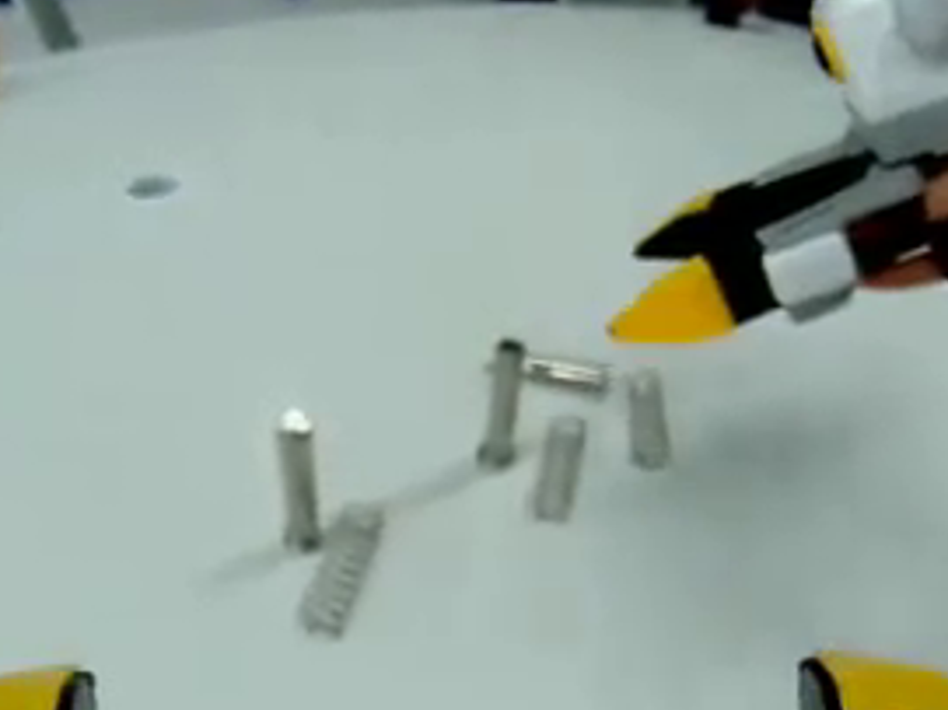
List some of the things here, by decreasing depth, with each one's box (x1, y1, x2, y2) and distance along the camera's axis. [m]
metal cylinder: [525, 353, 612, 399]; 0.356 m
metal cylinder: [626, 371, 672, 472]; 0.344 m
metal cylinder: [476, 339, 525, 469]; 0.305 m
metal cylinder: [532, 416, 588, 525]; 0.293 m
metal spring: [301, 504, 385, 640]; 0.268 m
metal cylinder: [276, 409, 322, 553]; 0.236 m

